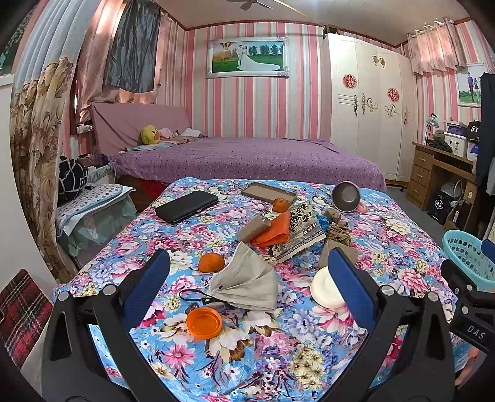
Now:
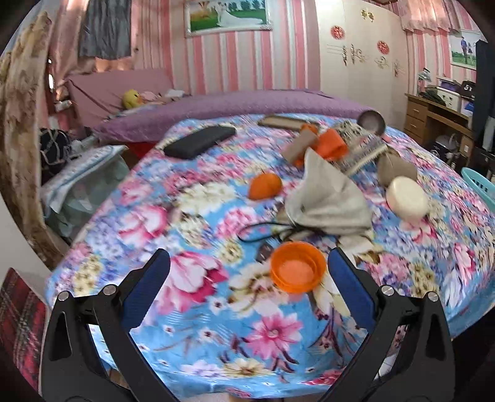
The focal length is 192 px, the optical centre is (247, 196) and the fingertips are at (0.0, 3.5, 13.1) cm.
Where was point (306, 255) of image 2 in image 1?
[213, 317]
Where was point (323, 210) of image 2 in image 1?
[233, 291]
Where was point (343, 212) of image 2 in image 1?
[249, 295]
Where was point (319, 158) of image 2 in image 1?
[248, 249]
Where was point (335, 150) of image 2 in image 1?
[278, 236]
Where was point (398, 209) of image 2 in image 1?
[314, 296]
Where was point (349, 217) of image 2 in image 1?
[255, 299]
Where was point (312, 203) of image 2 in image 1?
[230, 284]
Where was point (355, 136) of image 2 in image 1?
[303, 221]
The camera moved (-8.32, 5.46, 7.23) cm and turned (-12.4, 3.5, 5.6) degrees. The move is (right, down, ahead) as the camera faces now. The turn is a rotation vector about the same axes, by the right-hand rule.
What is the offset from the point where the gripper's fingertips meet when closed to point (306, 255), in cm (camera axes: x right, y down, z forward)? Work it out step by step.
Same point in image 1: (213, 317)
Lens distortion: too large to triangulate
Depth ~ 13.6 cm
Right of the camera ~ 4.5 cm
Down from the camera ~ 4.4 cm
Offset = (right, down, depth) - fingertips = (4.5, 4.4, 13.6) - (0.0, 3.5, 13.1) = (4.5, 0.9, 0.5) cm
Between the fingers? maybe
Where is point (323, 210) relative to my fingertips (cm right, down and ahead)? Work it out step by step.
Same point in image 1: (233, 291)
Lens distortion: small
Corrected for the turn = (233, 291) rotated by (12.4, -3.5, -5.6) degrees = (229, 245)
Parallax in x = 229 - 323 = -94 px
Pixels from centre = 229 - 247 = -18 px
Depth = (focal length * move right - pixels from centre * move ahead) / parallax = (192 * (-8.32) - (-18) * 7.23) / (-94) = (-1597.44 - (-130.14)) / (-94) = -1467.3 / (-94) = 15.6 cm
Right of the camera ~ 6.5 cm
Down from the camera ~ 1.2 cm
Offset = (right, down, depth) - fingertips = (6.5, 1.2, 15.6) - (0.0, 3.5, 13.1) = (6.5, -2.3, 2.5) cm
Between the fingers? no
